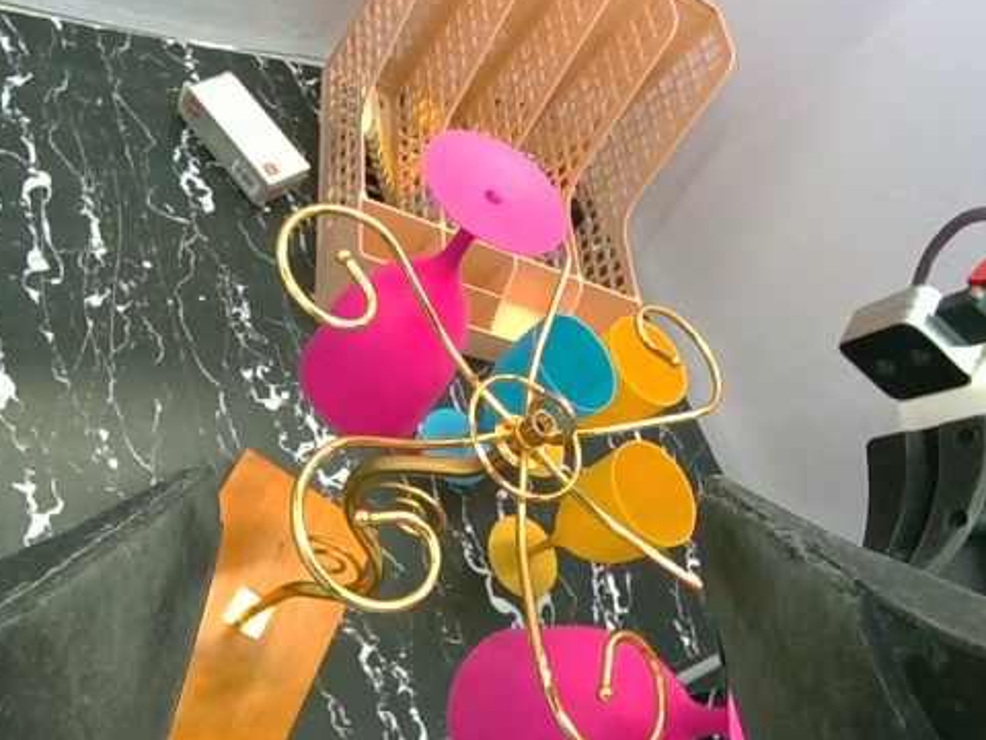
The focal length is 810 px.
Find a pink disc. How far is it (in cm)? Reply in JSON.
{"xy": [494, 192], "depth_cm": 37.0}
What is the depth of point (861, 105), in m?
0.814
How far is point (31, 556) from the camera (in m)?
0.101
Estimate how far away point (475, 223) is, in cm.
35.0
